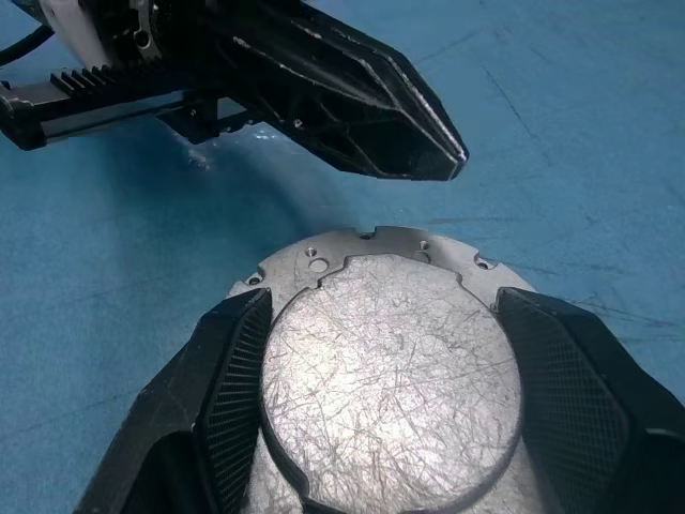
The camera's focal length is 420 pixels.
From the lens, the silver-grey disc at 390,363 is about 3 in away.
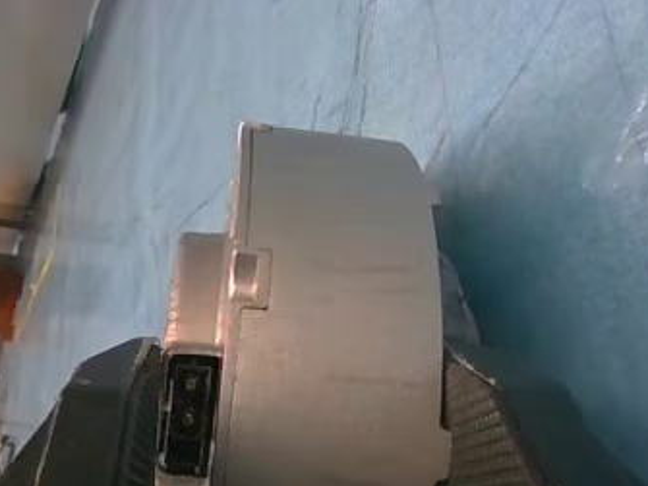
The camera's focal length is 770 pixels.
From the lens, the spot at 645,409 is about 4 in away.
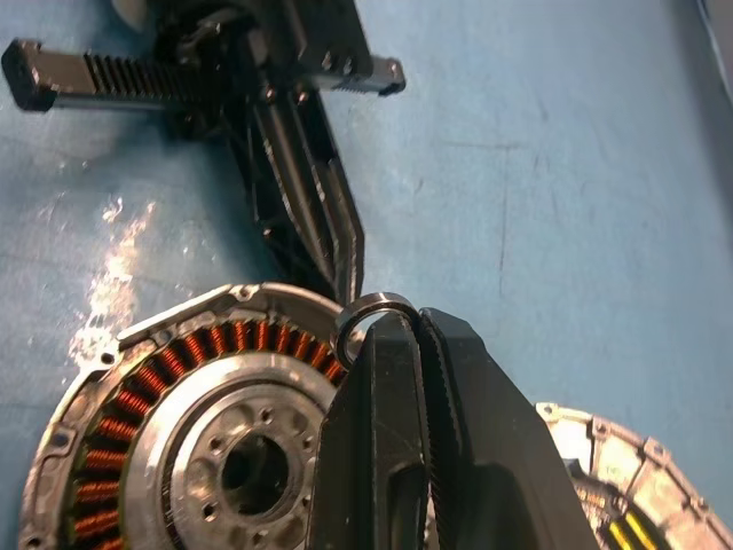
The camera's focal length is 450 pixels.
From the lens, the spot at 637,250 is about 12 in away.
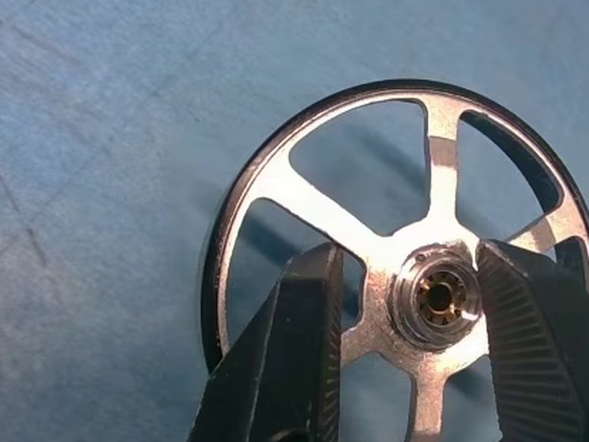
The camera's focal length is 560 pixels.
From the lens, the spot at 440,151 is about 4 in away.
